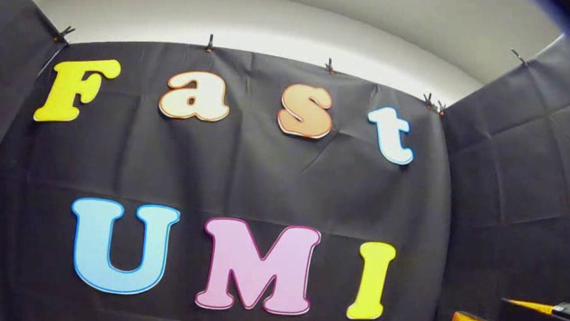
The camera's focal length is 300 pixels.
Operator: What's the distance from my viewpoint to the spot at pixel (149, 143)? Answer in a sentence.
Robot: Its depth is about 82.8 cm.
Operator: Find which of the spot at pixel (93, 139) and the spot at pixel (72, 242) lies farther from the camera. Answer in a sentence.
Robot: The spot at pixel (93, 139) lies farther out.
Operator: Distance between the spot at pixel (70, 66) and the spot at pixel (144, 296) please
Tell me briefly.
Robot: Just about 101.5 cm.
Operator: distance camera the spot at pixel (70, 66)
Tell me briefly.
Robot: Maybe 86.6 cm.
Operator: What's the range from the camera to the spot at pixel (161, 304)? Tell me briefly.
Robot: 65.6 cm or so.
